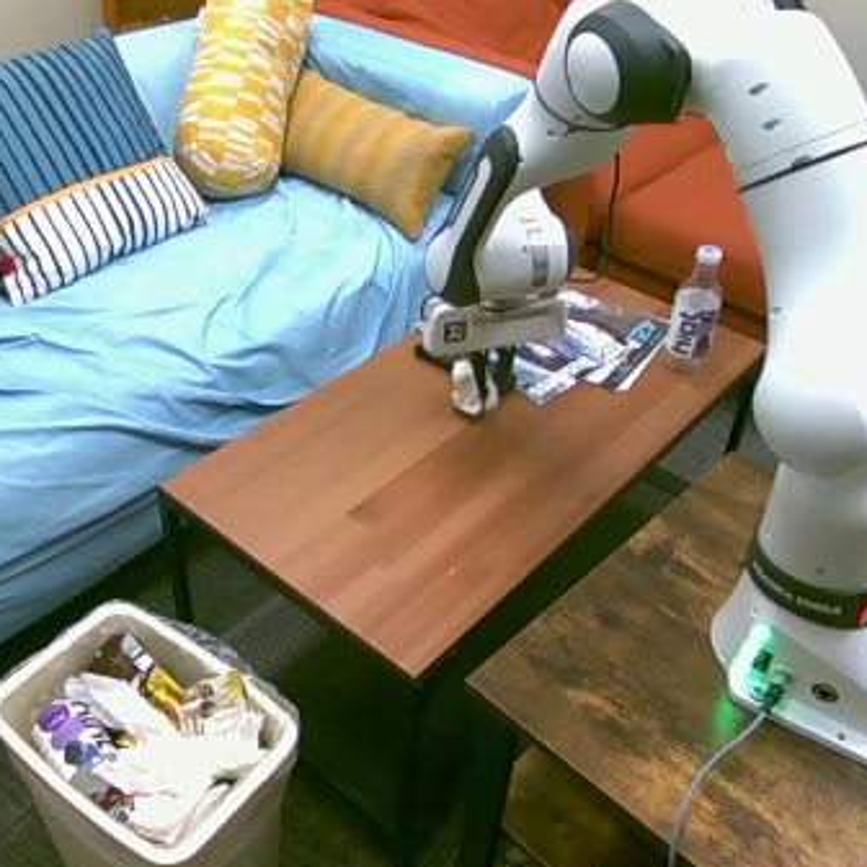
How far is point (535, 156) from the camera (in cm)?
104.7
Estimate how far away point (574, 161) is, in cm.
104.3
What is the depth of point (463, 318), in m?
1.36
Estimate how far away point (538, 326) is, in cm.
139.2
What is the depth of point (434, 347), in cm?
136.9
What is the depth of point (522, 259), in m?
1.19
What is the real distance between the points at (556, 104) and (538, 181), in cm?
8.5
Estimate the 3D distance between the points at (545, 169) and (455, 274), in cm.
17.9
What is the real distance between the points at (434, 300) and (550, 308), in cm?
16.2
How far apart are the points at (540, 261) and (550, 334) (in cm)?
22.4
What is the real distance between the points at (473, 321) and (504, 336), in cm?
5.4
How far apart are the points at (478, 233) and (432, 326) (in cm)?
24.5
